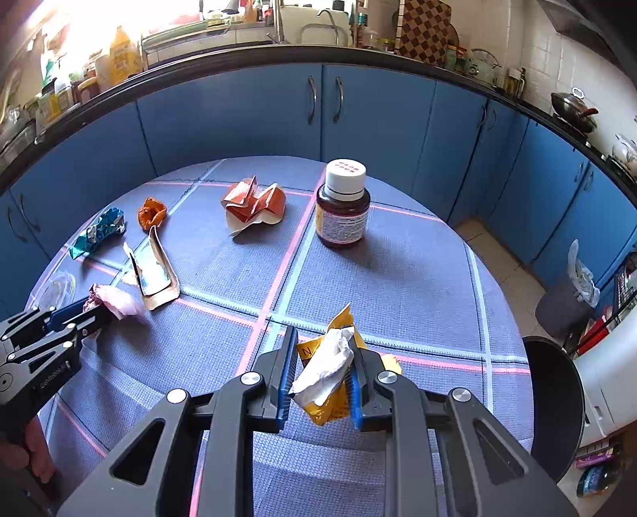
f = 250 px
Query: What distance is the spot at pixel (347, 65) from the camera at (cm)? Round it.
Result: 39 centimetres
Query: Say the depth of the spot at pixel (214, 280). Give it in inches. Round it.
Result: 7 inches
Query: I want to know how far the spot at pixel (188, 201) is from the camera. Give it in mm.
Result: 259 millimetres
